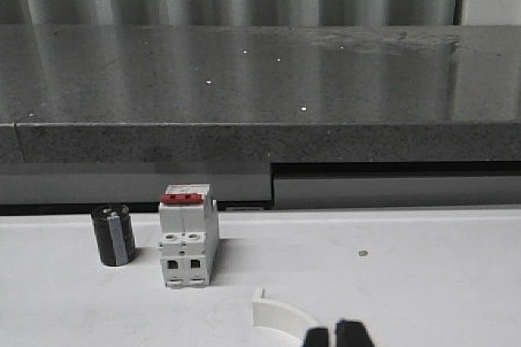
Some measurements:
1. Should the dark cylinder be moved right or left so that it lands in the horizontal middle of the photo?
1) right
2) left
1)
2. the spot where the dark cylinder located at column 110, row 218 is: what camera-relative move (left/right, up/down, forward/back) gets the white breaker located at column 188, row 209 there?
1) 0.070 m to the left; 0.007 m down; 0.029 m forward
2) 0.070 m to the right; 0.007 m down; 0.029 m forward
1)
